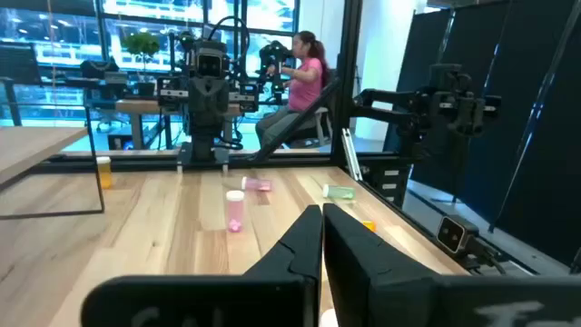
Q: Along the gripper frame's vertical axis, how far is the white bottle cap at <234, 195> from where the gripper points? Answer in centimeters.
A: 14.3 centimeters down
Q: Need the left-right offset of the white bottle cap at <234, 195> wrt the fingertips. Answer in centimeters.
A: 10.2 centimeters left
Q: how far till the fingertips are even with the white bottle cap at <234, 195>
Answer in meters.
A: about 0.316 meters
